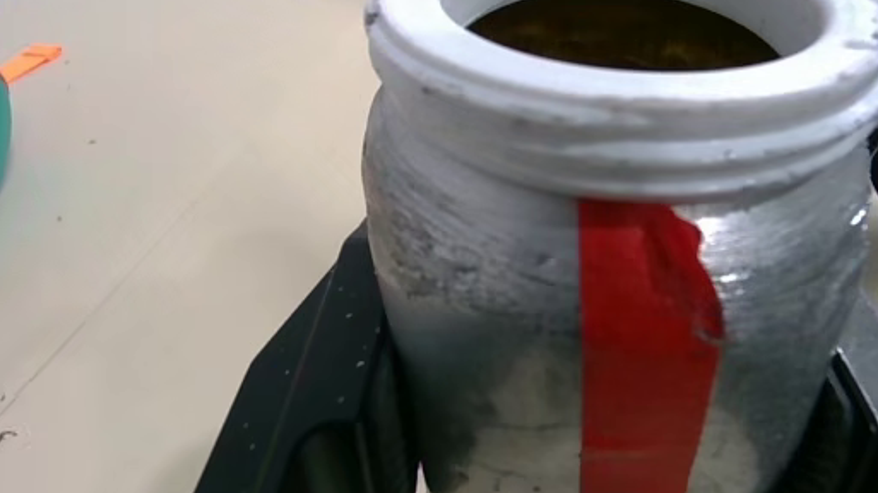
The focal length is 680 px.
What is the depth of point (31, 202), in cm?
36.6
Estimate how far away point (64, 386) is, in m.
0.267
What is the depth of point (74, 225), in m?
0.352
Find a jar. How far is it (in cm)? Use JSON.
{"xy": [620, 206], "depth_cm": 5.2}
